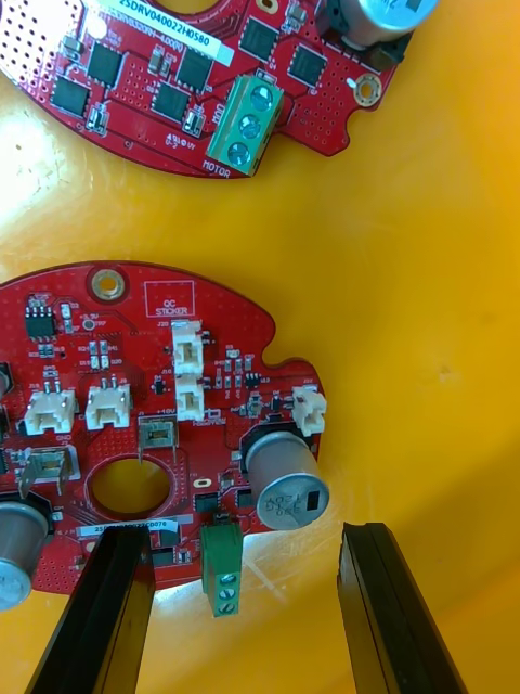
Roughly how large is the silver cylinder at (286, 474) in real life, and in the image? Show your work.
Real size ≈ 2.0 cm
Endpoints: (276, 433), (299, 527)
Size in pixels = √((299 - 276)² + (527 - 433)²) = 97 px
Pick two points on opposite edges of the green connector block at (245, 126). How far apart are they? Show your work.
Real size ≈ 1.5 cm
Endpoints: (229, 166), (264, 80)
Size in pixels = √((264 - 229)² + (166 - 80)²) = 93 px
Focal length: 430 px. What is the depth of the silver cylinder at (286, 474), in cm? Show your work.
Distance from the camera = focal length × real size / size in pixels = 430 × 2.0 / 97 = 8.9 cm
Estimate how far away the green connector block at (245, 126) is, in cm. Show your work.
Distance from the camera = focal length × real size / size in pixels = 430 × 1.5 / 93 = 6.9 cm
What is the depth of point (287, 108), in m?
0.088
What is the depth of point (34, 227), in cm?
8.9
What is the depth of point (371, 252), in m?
0.104
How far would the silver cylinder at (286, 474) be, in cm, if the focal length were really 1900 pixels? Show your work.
Distance from the camera = focal length × real size / size in pixels = 1900 × 2.0 / 97 = 39.2 cm
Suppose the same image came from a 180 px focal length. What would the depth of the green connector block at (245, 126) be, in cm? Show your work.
Distance from the camera = focal length × real size / size in pixels = 180 × 1.5 / 93 = 2.9 cm
